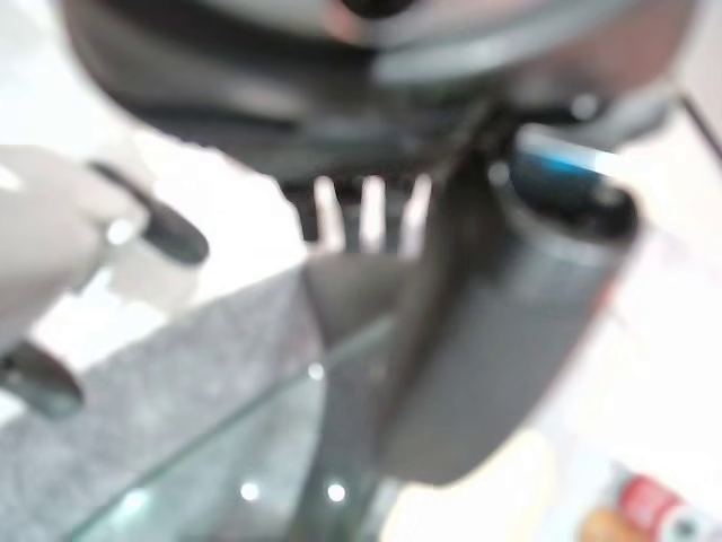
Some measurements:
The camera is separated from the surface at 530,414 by 2.7 in.
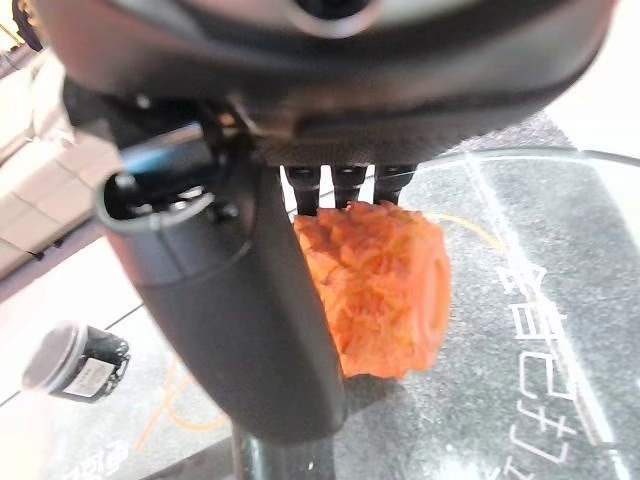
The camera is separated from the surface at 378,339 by 4.5 in.
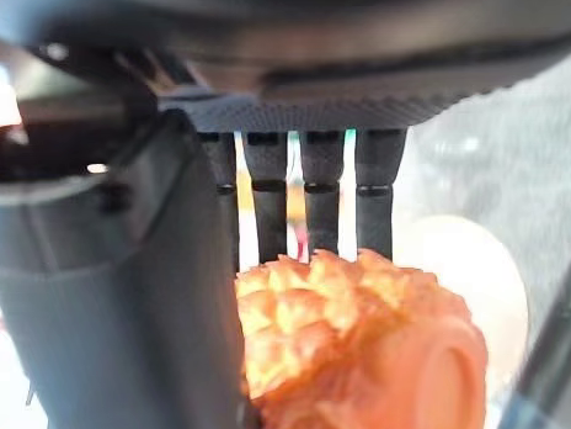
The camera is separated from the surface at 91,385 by 2.0 in.
